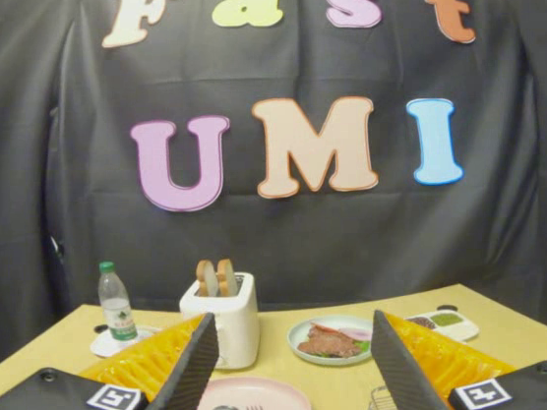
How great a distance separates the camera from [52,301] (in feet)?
2.79

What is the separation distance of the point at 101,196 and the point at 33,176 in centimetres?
26.2

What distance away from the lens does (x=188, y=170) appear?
896 millimetres

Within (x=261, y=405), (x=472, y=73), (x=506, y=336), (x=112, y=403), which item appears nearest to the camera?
(x=112, y=403)

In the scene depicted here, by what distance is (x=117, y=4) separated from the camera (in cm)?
83.5

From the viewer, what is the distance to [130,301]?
92.4 centimetres

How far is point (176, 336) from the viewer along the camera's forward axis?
0.398 feet

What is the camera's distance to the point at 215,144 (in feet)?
2.91

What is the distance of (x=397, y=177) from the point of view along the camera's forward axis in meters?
0.90

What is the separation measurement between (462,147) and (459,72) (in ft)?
1.00

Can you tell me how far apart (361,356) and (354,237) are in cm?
45.2

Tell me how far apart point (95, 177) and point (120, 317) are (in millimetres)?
532

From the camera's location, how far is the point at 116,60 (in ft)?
2.82

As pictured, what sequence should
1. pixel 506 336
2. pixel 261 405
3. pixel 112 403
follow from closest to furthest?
1. pixel 112 403
2. pixel 261 405
3. pixel 506 336

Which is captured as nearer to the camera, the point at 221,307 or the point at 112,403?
the point at 112,403

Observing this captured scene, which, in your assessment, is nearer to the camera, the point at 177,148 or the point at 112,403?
the point at 112,403

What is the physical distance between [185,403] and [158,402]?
2.0 centimetres

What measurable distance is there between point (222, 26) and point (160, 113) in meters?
0.37

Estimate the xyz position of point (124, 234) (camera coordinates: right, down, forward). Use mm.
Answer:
(-456, 106, 909)

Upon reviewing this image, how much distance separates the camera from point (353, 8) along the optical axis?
842 millimetres

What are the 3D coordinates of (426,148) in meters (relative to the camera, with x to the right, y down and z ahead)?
(0.462, -0.193, 0.886)

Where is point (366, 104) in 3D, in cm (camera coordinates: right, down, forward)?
(27.0, -33.7, 87.6)

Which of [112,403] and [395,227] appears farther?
[395,227]
